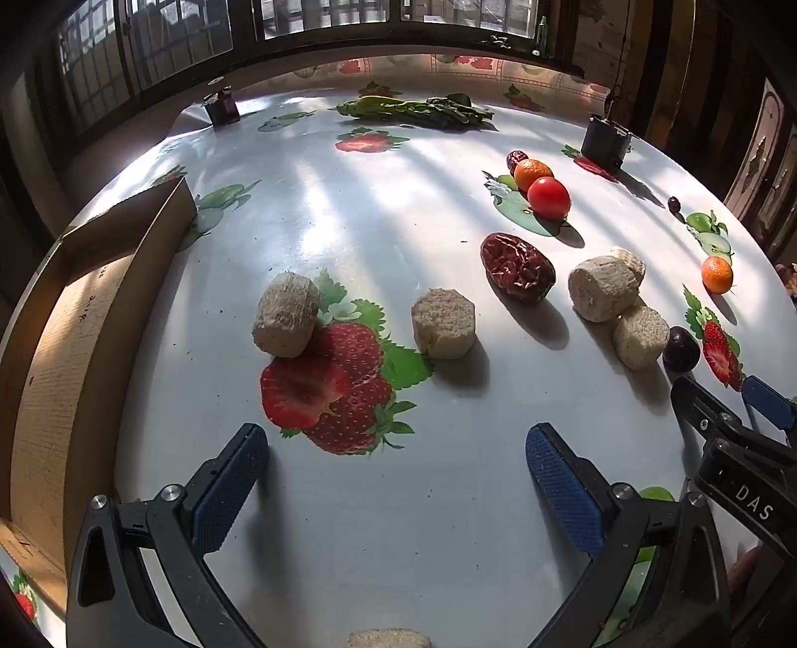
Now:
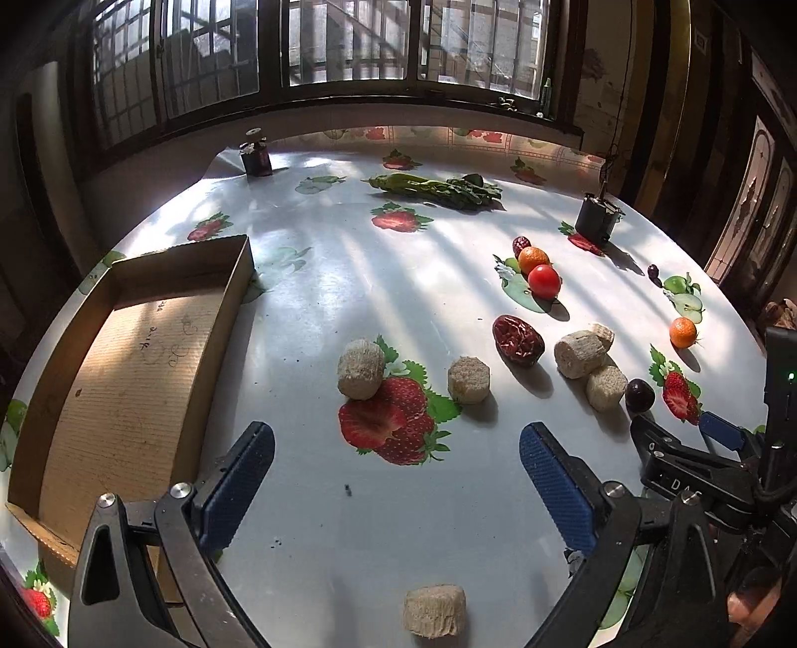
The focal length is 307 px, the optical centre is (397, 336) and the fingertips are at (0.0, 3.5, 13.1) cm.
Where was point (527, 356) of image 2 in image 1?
[531, 287]
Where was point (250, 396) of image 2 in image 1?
[168, 362]
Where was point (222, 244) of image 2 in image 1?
[157, 192]
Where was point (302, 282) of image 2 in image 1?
[242, 218]
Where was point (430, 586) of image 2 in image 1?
[382, 630]
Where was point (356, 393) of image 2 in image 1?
[279, 348]
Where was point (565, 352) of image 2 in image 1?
[585, 284]
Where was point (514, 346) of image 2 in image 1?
[512, 274]
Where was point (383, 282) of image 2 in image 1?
[337, 206]
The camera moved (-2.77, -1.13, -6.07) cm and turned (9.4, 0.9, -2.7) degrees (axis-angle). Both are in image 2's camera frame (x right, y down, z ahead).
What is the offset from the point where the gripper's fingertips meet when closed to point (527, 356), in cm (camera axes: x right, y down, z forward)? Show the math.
Match in image 1: (531, 287)
Lens distortion: too large to triangulate
Depth by eye ≈ 19.3 cm
Right of the camera ≈ 8.7 cm
Down from the camera ≈ 1.3 cm
Offset = (right, down, depth) - fingertips = (8.7, 1.3, 19.3) - (0.0, 3.5, 13.1) = (8.7, -2.2, 6.2) cm
Between the fingers? no
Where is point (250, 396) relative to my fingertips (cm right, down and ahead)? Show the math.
Match in image 1: (168, 362)
Lens distortion: too large to triangulate
Depth by eye ≈ 18.3 cm
Right of the camera ≈ -9.7 cm
Down from the camera ≈ 4.0 cm
Offset = (right, down, depth) - fingertips = (-9.7, 4.0, 18.3) - (0.0, 3.5, 13.1) = (-9.7, 0.5, 5.2) cm
Between the fingers? no
